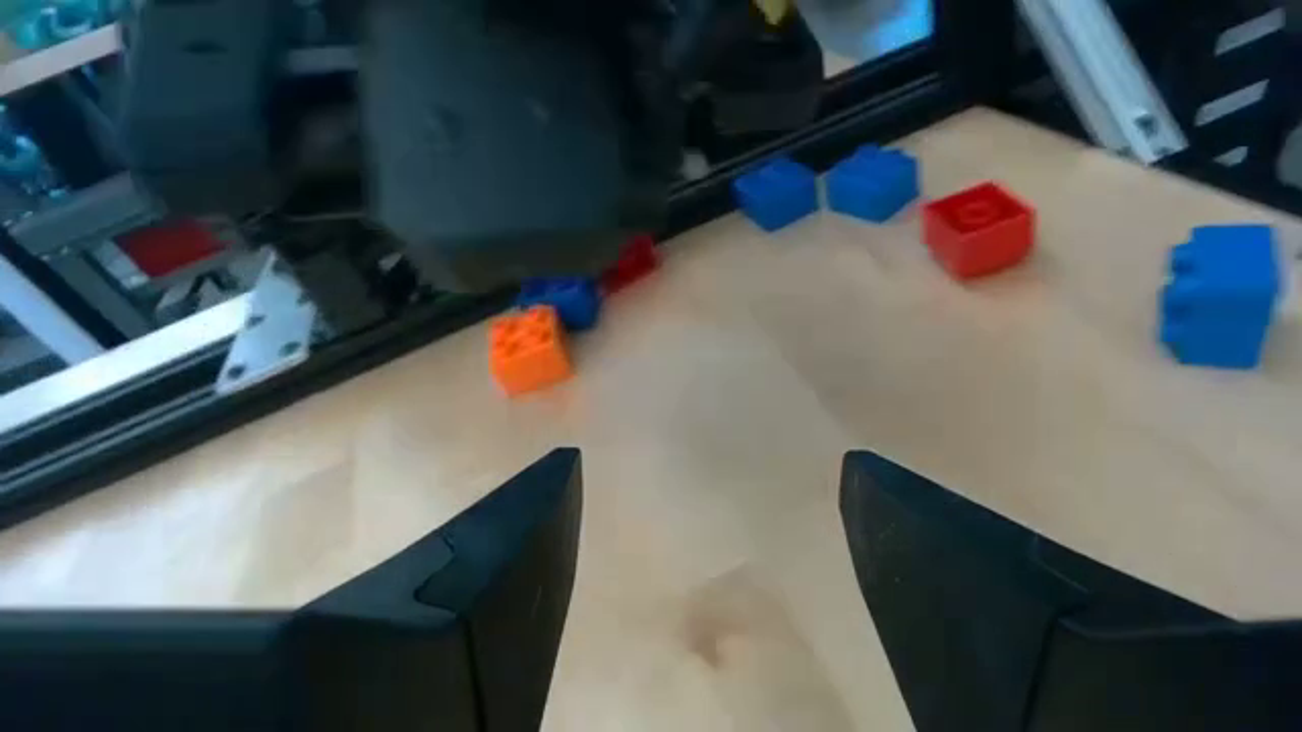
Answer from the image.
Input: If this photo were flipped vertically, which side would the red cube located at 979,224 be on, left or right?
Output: Right.
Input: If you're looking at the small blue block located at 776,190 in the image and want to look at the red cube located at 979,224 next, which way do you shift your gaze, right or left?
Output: Right.
